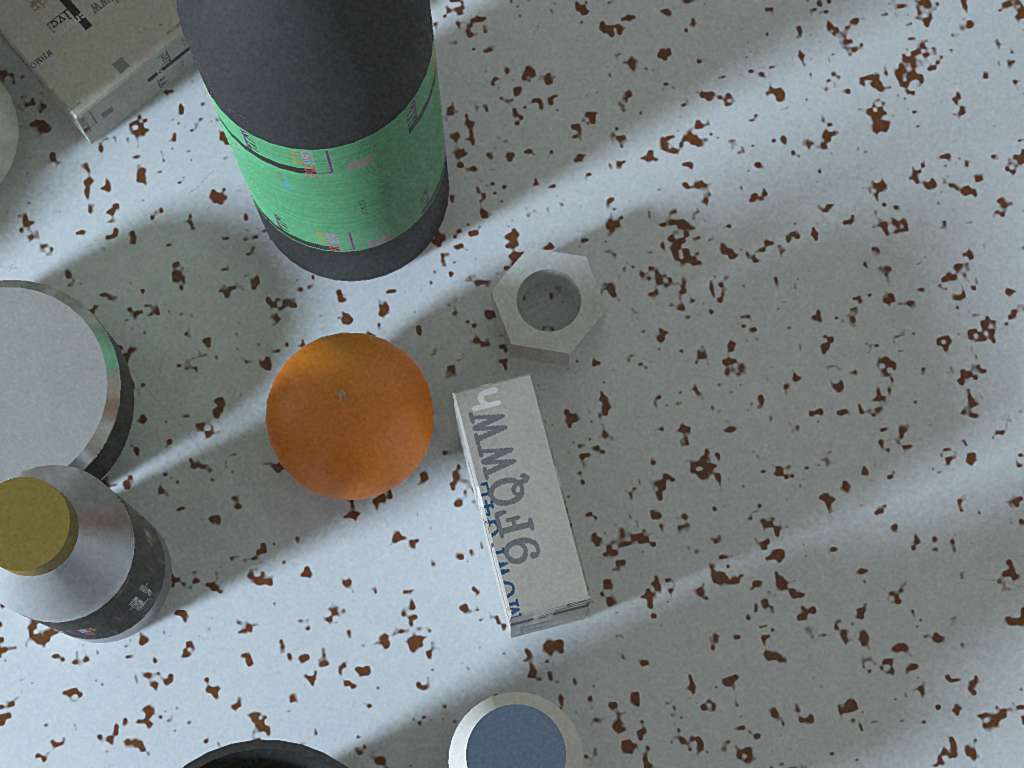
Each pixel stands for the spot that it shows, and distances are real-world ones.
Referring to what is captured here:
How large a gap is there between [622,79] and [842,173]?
0.095 m

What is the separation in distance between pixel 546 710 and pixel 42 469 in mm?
188

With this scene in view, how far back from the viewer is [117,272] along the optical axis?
760 millimetres

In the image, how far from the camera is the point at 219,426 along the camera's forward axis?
29.37 inches

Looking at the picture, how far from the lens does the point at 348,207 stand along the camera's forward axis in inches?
26.40

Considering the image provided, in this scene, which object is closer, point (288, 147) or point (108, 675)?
point (288, 147)

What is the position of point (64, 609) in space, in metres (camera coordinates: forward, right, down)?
(0.642, -0.147, 0.074)

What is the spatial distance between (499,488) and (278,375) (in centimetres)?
9.7

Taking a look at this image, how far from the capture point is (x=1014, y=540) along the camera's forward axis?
28.94 inches

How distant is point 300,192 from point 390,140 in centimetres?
4.5

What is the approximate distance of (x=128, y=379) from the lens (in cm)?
73.6

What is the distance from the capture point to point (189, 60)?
2.538 ft

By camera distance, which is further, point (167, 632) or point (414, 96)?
point (167, 632)

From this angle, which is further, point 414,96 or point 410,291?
point 410,291

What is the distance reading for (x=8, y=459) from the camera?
708 millimetres

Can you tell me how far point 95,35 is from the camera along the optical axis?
2.464ft

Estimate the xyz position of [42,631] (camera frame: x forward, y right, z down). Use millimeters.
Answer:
(729, -176, 93)
